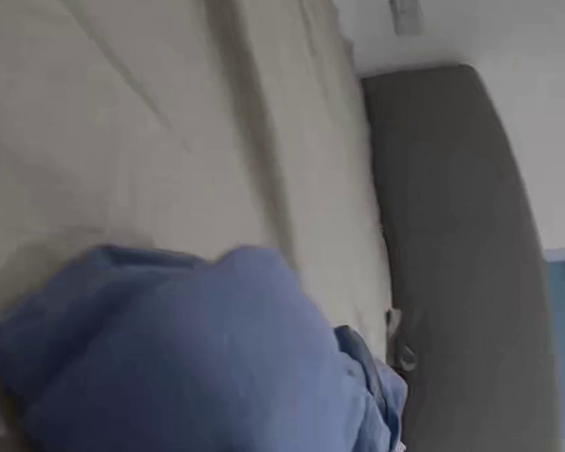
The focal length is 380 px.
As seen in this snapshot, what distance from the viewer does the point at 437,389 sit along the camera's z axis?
26.42 inches

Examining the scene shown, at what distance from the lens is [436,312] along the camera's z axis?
28.30 inches

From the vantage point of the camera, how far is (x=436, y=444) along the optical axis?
63.3cm

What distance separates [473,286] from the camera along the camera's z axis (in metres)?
0.711

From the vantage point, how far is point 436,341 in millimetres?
702
